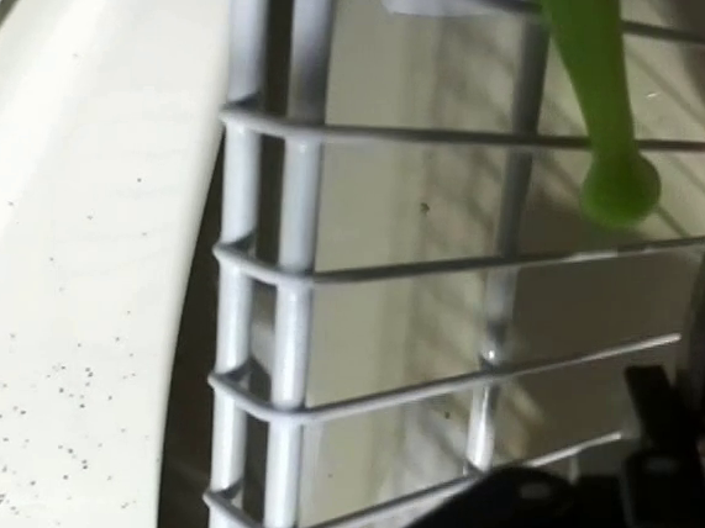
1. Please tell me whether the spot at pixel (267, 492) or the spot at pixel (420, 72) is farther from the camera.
the spot at pixel (420, 72)
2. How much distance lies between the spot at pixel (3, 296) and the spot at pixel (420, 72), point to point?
about 0.36 meters
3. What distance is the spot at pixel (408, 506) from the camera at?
about 0.20 meters
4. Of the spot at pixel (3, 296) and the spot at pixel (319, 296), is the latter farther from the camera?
no
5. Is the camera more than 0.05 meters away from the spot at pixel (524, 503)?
yes
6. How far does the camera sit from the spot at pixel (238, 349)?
about 0.18 meters
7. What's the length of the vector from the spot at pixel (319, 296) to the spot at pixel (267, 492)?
about 0.04 meters
